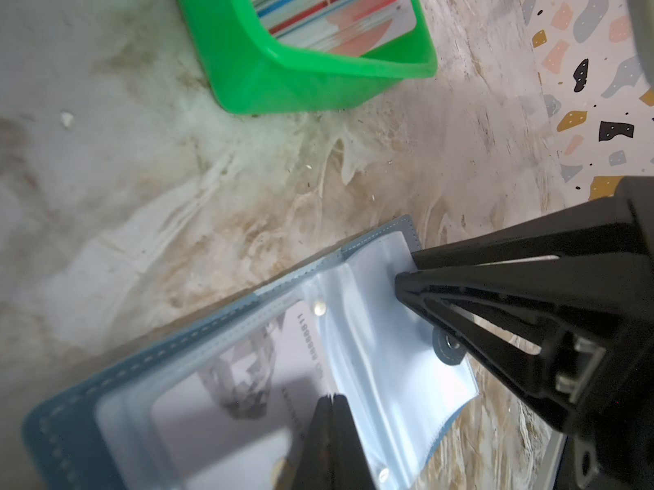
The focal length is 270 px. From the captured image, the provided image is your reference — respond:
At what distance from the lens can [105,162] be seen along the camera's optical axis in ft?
0.249

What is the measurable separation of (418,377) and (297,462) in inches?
2.57

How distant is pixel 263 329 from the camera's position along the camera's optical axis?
0.088 m

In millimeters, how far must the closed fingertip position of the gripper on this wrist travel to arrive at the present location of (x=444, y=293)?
59

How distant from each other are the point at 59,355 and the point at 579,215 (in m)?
0.161

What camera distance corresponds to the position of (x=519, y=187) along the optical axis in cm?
29.7

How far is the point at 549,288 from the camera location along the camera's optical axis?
3.16 inches

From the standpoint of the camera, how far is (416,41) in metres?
0.119

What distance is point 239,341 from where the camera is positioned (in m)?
0.083

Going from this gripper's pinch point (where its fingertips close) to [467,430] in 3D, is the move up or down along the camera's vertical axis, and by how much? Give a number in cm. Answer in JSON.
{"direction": "down", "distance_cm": 5.0}

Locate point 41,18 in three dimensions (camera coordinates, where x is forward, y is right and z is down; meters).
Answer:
(0.074, -0.072, -0.054)

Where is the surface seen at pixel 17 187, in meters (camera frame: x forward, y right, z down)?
(0.065, -0.071, -0.012)

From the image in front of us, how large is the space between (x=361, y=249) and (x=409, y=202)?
0.059 m

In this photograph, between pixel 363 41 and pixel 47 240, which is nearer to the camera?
pixel 47 240

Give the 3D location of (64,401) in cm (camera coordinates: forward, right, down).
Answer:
(6.1, -5.8, 3.3)

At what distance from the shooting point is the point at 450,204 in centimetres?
19.3

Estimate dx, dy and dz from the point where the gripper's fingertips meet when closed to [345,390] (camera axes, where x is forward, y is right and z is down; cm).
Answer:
(0.6, 0.5, -0.3)

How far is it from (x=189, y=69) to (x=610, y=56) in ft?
2.093

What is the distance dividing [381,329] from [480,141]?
0.699ft

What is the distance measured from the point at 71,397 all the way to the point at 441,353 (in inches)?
5.23

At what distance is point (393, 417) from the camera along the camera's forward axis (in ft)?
0.356

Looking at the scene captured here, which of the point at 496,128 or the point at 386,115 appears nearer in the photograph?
the point at 386,115

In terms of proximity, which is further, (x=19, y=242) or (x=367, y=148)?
(x=367, y=148)

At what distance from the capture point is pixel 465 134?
0.229 meters

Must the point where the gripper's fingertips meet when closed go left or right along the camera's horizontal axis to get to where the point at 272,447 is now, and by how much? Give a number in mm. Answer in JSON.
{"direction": "left", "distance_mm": 18}

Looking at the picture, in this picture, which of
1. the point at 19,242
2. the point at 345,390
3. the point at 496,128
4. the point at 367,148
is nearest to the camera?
the point at 19,242

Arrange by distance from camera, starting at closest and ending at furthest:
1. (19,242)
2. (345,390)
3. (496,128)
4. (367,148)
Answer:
(19,242), (345,390), (367,148), (496,128)
